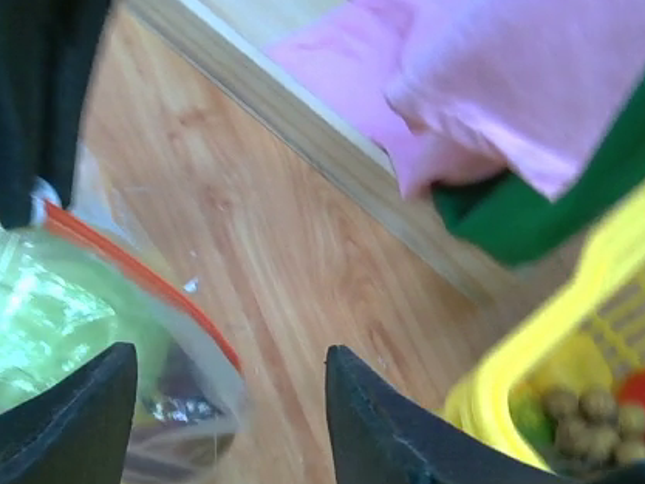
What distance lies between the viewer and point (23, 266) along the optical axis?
0.662 feet

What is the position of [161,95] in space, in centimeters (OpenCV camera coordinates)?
(-14.4, -13.1, 53.4)

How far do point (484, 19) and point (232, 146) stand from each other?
0.271m

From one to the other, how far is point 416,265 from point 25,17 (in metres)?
0.434

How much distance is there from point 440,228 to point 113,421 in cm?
42.3

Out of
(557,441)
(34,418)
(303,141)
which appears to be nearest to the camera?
(34,418)

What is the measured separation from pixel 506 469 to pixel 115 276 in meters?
0.163

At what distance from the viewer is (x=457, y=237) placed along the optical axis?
1.570ft

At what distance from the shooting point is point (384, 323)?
19.46 inches

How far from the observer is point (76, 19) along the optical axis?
15.7cm

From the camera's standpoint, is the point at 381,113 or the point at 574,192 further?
the point at 381,113

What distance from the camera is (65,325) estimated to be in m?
0.202

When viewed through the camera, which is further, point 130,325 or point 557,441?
point 557,441

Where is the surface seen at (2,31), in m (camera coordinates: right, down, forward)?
(-0.076, -0.050, 0.137)

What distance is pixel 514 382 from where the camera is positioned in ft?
0.683

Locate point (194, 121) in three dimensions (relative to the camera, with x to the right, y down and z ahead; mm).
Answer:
(-114, -107, 532)

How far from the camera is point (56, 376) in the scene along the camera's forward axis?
20.0 centimetres

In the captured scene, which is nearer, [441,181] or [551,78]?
[551,78]

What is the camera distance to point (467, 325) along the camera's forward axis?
52.6 cm

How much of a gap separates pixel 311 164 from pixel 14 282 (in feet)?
1.232

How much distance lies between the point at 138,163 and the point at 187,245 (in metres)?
0.085

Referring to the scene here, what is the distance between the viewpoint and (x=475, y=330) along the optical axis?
52.6cm

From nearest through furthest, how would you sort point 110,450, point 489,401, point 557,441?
point 110,450
point 489,401
point 557,441
